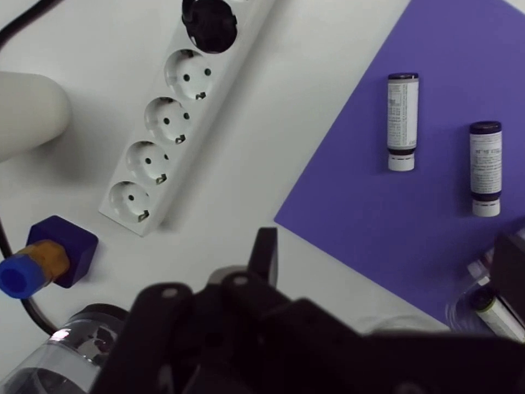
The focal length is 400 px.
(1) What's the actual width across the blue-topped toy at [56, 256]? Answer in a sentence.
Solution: The blue-topped toy at [56, 256] has a width of 2.3 in.
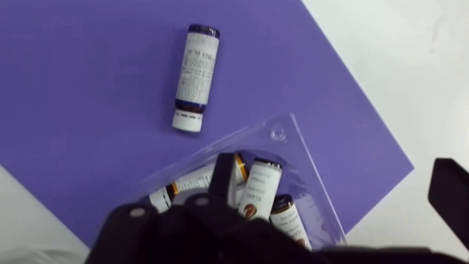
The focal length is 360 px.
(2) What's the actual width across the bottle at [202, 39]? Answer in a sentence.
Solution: The bottle at [202, 39] has a width of 0.9 in.
